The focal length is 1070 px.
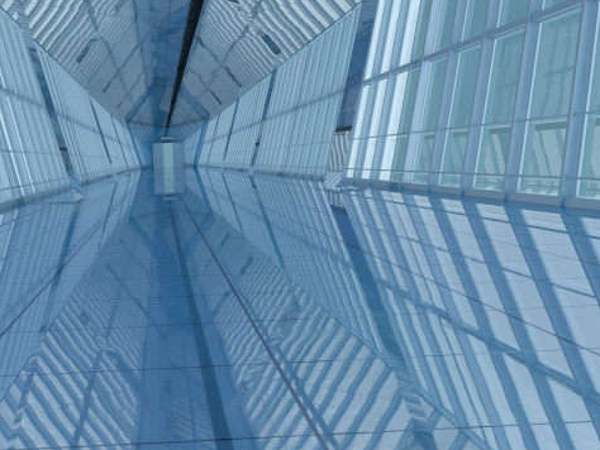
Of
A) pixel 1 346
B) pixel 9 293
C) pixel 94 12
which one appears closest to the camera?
pixel 1 346

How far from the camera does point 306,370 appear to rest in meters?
3.78

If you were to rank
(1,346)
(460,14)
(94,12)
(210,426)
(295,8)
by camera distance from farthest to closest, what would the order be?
(295,8)
(94,12)
(460,14)
(1,346)
(210,426)

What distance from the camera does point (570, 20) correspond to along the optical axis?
3184 cm

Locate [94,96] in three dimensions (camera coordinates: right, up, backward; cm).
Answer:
(-1067, 612, -5786)

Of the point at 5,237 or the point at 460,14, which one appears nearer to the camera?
the point at 5,237

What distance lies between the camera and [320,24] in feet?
109

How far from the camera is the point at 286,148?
40.4 metres

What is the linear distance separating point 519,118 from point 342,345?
10921mm

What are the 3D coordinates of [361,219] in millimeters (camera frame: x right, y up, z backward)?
(613, 75, -11703)

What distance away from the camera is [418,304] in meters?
5.25

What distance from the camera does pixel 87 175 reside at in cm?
3926

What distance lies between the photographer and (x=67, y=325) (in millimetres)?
4911

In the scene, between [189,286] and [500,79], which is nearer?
[189,286]

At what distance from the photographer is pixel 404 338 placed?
4353mm

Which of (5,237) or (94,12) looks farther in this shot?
(94,12)

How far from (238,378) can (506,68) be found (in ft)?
97.0

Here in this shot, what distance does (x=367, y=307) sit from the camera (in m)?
5.18

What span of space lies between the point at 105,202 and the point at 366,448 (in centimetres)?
1679

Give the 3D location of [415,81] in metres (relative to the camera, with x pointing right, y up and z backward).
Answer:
(3.95, 4.56, -37.49)

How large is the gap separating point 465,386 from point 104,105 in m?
55.8

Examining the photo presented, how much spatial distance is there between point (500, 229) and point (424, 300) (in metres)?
4.37

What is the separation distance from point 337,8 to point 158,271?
23.0 m
